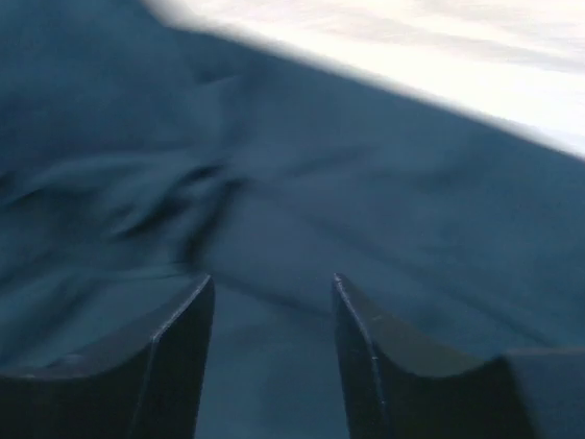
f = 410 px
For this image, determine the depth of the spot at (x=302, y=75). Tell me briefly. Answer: Roughly 23.3 cm from the viewpoint.
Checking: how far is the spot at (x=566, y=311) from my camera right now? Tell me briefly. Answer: Roughly 20.1 cm from the viewpoint.
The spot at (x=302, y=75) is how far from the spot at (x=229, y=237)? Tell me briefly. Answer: The distance is about 10.0 cm.
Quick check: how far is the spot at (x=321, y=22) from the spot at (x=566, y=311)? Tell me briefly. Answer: About 20.1 cm, straight-line.
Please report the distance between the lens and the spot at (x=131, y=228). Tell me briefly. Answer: Maybe 23.9 cm.
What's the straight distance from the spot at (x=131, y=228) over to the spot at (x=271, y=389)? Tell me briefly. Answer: My estimate is 12.2 cm.
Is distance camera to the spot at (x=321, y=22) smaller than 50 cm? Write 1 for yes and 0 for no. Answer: 1
